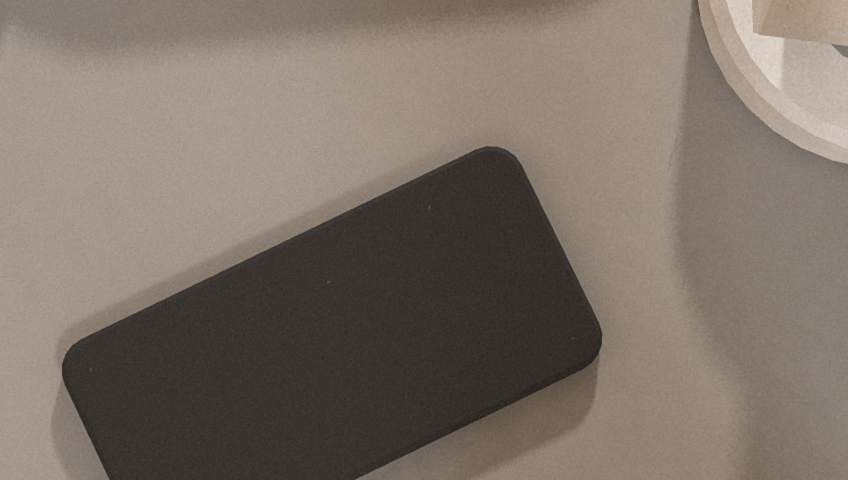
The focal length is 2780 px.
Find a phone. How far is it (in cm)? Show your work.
Pixel: (344, 338)
Opposite edges: (102, 464), (560, 244)
Apparent span = √((560 − 102)² + (464 − 244)²) = 508 px
Actual span ≈ 14.6 cm
Distance from the camera = focal length × actual span / apparent span = 2780 × 14.6 / 508 = 79.9 cm
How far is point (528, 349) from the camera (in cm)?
80.1
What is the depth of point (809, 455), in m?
0.806
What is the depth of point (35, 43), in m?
0.819
